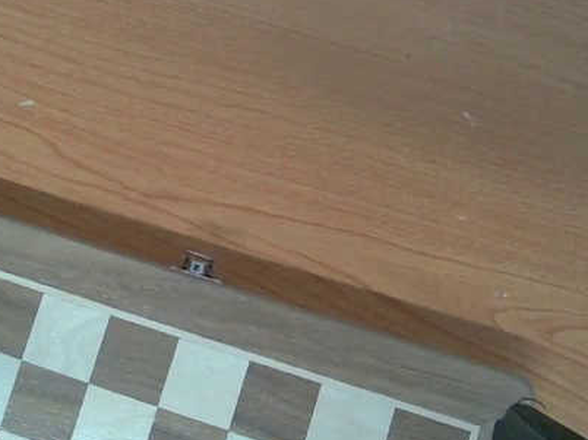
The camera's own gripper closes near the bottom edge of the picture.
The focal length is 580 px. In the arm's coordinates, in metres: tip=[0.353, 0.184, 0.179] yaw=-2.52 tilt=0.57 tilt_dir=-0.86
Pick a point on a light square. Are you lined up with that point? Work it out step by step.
Light square: at (205, 376)
Spot straight below the gripper: (244, 349)
Gap right in the picture ≈ -0.016 m
Gap up in the picture ≈ -0.011 m
Picture right, in the arm's axes = (cos(yaw), sin(yaw)) = (cos(-2.52), sin(-2.52)) = (-0.813, -0.582)
Picture up, in the arm's axes = (-sin(yaw), cos(yaw)) = (0.582, -0.813)
Move = gap right × picture right + gap up × picture up = -0.016 × (-0.813, -0.582) + (-0.011) × (0.582, -0.813) = (0.007, 0.018) m
Target = tip + move = (0.353, 0.184) + (0.007, 0.018) = (0.360, 0.202) m
Length of the move = √(0.007² + 0.018²) = 0.019 m
Lined up (within 0.02 m)? 0.019 < 0.02, so yes
